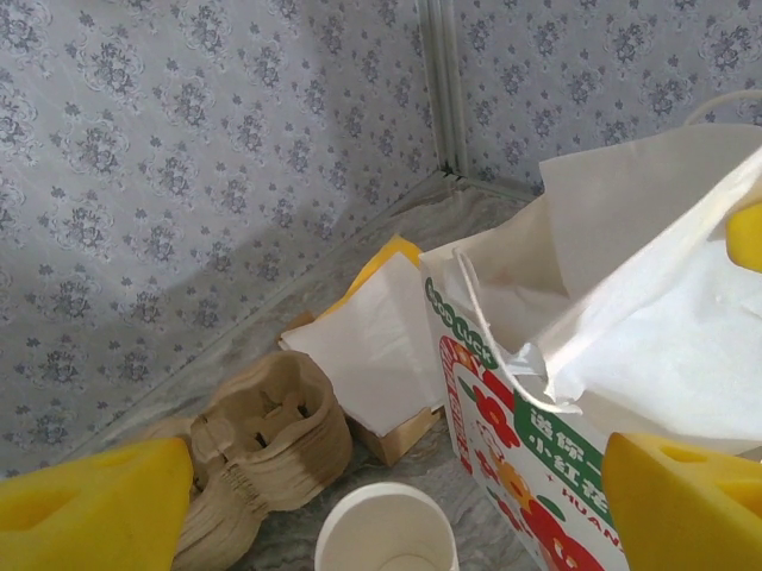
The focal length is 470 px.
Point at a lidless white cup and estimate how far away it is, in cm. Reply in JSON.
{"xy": [387, 526], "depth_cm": 34.1}
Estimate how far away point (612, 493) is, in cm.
9.0
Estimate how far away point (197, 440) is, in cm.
39.6
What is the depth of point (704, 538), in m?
0.07
